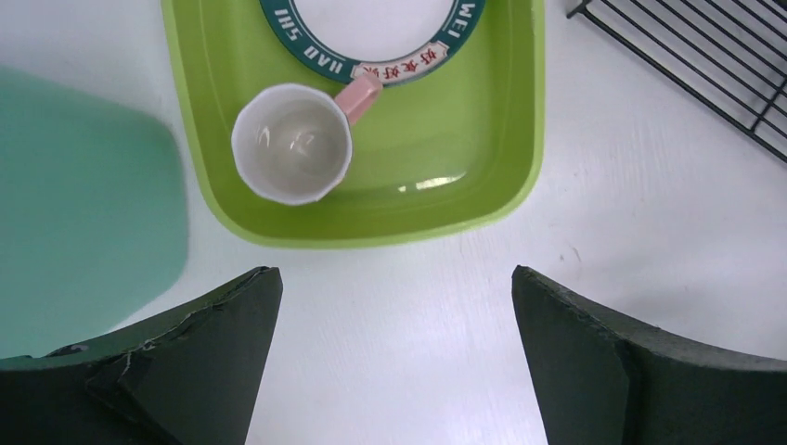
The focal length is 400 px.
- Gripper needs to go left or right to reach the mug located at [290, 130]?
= left
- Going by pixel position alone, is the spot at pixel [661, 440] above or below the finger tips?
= below
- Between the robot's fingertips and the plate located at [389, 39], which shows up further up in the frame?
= the plate located at [389, 39]
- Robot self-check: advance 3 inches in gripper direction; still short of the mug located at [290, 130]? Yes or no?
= yes
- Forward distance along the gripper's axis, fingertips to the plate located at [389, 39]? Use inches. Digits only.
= 11
